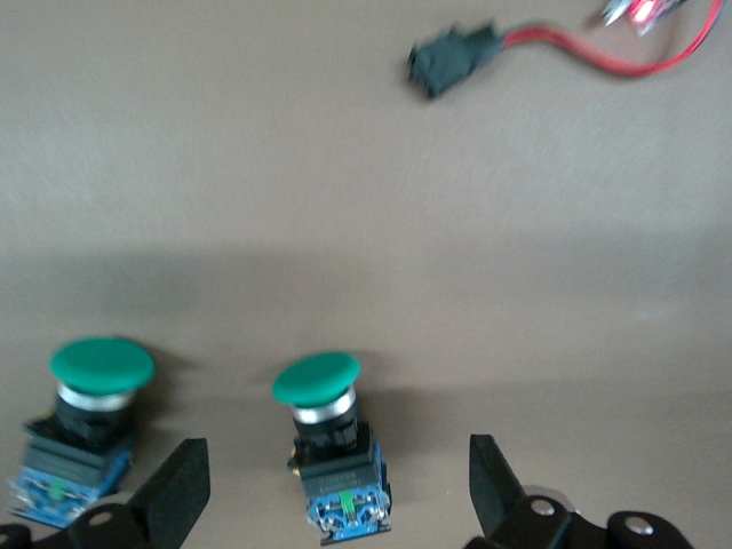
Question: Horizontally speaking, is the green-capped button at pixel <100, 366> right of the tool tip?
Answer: no

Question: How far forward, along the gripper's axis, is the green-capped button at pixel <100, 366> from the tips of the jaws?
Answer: ~0.023m

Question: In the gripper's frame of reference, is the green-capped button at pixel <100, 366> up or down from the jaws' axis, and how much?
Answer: 0.024m up

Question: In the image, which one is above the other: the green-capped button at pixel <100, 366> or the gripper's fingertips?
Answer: the green-capped button at pixel <100, 366>

